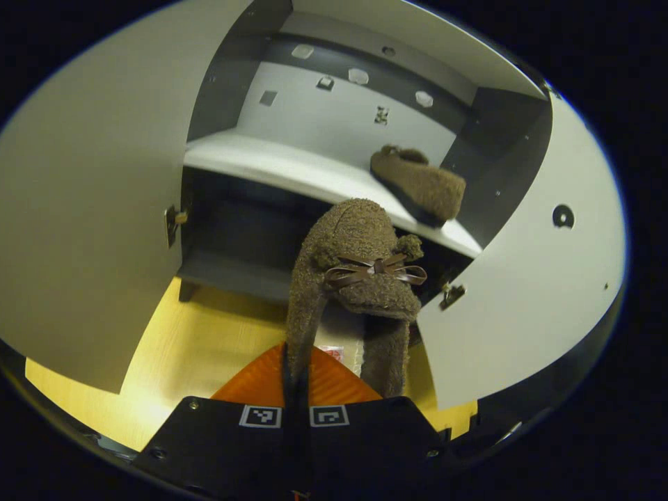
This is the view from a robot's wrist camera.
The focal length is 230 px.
What depth would a depth sensor at the camera report for the spot at 254,408?
5.8 centimetres.
How far away does the spot at 331,122 sit from the point where this was shot?
41.9 centimetres.
Which is closest to the camera between the spot at 395,144 and the spot at 280,91?
The spot at 280,91.
Looking at this photo, would you say the spot at 360,161 is nearer to the camera than the spot at 183,382? (Y/N)
N.
From this vantage point, how far off is the spot at 284,178?
26.4 centimetres.
